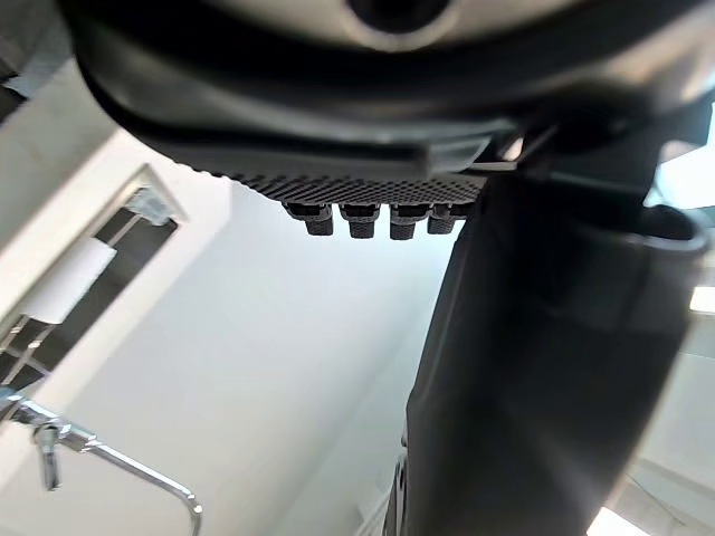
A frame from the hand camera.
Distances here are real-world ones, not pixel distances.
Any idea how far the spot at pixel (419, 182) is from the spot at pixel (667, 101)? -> 39 millimeters
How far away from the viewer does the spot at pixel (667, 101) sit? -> 43 millimeters
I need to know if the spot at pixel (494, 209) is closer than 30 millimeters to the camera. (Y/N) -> N
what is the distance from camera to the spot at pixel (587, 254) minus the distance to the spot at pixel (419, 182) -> -23 millimeters
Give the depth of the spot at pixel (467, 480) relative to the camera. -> 58 millimeters
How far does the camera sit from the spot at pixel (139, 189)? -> 416 millimeters
